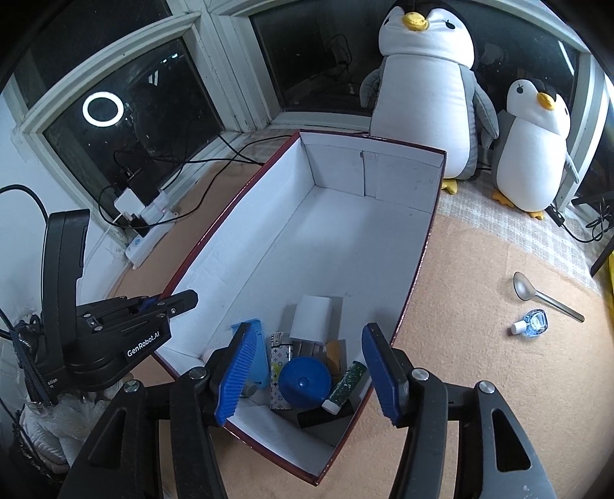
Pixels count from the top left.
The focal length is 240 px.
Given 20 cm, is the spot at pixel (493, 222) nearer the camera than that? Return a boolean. false
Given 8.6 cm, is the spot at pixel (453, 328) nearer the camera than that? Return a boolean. false
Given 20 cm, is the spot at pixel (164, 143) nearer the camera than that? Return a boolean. false
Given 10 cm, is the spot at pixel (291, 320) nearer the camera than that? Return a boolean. false
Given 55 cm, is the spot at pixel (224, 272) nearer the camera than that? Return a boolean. true
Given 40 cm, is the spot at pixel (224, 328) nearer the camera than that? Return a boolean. true
